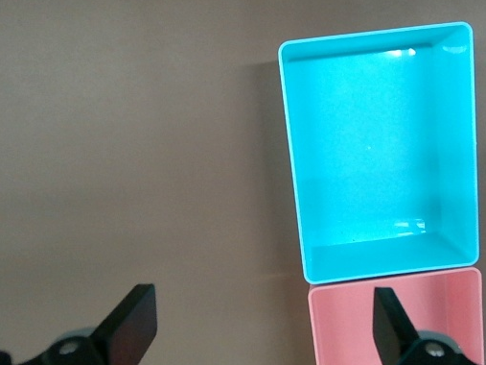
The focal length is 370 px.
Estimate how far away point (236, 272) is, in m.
0.600
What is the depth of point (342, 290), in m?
0.606
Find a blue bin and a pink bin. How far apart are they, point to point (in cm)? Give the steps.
Blue bin: pixel (379, 103), depth: about 56.2 cm
Pink bin: pixel (442, 302), depth: about 61.3 cm
Offset in the image plane: about 34.3 cm
Depth offset = 61.3 - 56.2 = 5.1 cm
Straight-line distance = sqrt(offset in the image plane^2 + depth offset^2) = sqrt(34.3^2 + 5.1^2) = 34.7 cm
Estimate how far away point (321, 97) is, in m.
0.558
